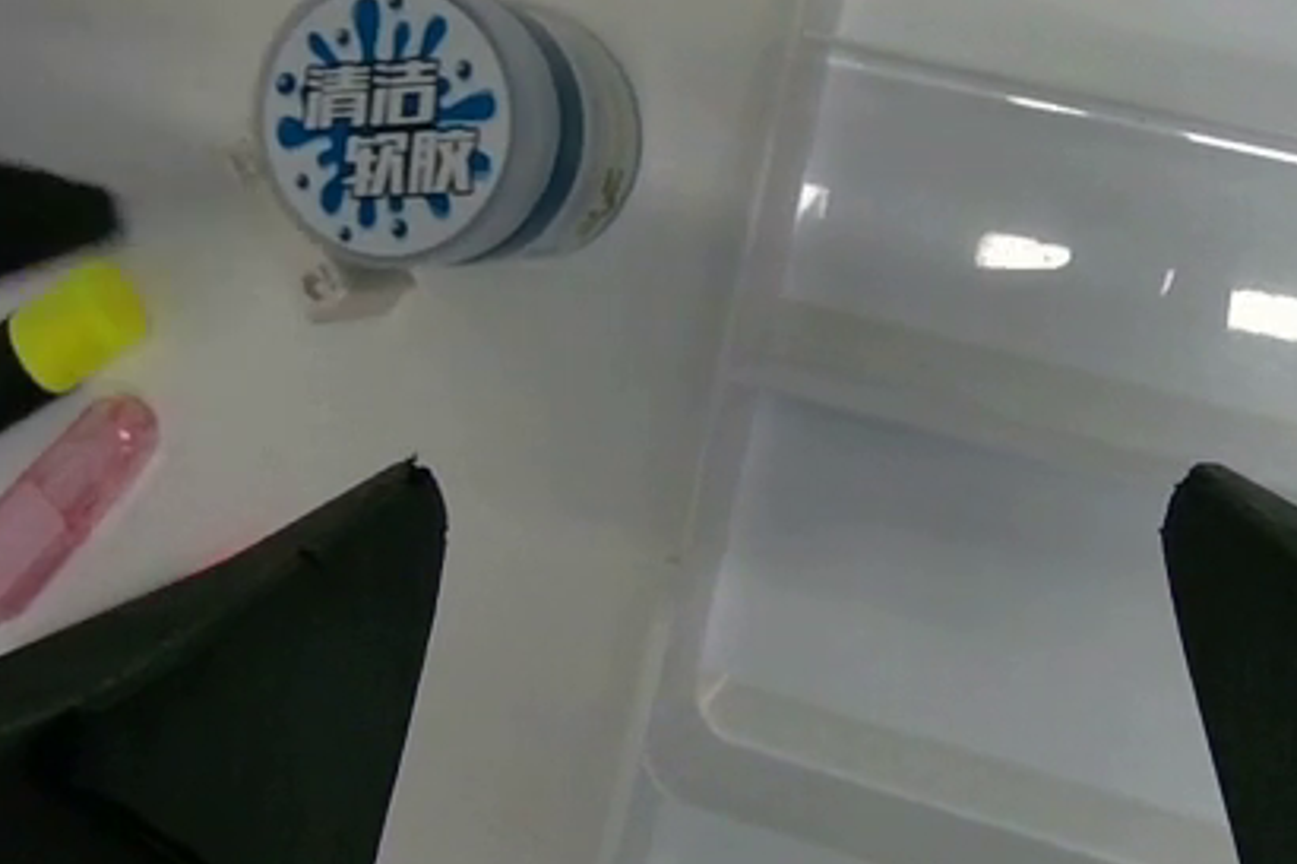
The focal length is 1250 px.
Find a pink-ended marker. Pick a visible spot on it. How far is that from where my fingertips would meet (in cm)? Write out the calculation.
Where the fingertips would meet: pixel (802, 490), depth ≈ 14.9 cm
Pink-ended marker: pixel (49, 514), depth ≈ 35.9 cm
Forward = object depth - fingertip depth = 35.9 - 14.9 = 21.0 cm
Right of the fingertips ≈ -22.3 cm
Down from the fingertips ≈ 3.8 cm
Total distance = √(forward² + right² + down²) = √(21.0² + (-22.3)² + 3.8²) = 30.9 cm
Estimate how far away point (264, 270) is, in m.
0.349
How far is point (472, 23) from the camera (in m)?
0.257
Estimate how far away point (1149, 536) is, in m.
0.300
